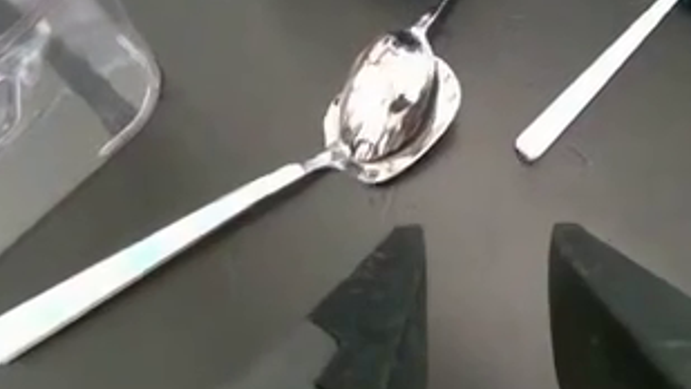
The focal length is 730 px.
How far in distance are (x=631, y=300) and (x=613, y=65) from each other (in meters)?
0.239

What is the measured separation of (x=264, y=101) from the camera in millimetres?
310

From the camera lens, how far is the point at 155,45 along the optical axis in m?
0.323

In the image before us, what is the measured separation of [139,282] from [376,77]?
4.90 inches

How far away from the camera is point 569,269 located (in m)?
0.098

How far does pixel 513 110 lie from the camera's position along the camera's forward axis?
29.6 cm

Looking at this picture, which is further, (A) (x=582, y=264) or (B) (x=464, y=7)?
(B) (x=464, y=7)

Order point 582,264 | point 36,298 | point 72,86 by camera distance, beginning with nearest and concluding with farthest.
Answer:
point 582,264
point 72,86
point 36,298

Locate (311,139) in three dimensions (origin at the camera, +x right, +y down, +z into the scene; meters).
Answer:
(-0.013, -0.023, 0.303)

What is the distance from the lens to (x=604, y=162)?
0.938 ft

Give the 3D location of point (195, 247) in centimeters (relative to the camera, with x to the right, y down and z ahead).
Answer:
(-5.8, 2.0, 29.9)

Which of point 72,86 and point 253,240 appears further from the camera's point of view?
point 253,240

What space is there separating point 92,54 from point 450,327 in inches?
6.42

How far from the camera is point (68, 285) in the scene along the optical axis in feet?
0.970

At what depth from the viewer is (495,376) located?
0.272 metres

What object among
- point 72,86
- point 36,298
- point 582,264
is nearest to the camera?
point 582,264

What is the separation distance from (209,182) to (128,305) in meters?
0.057

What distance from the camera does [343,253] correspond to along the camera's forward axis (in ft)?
0.954

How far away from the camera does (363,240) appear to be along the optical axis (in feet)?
0.955

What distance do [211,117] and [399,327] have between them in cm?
25.2

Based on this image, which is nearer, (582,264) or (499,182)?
(582,264)

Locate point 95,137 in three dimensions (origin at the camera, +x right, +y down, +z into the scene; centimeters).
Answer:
(-9.8, -2.3, 29.7)

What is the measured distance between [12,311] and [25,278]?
0.047ft
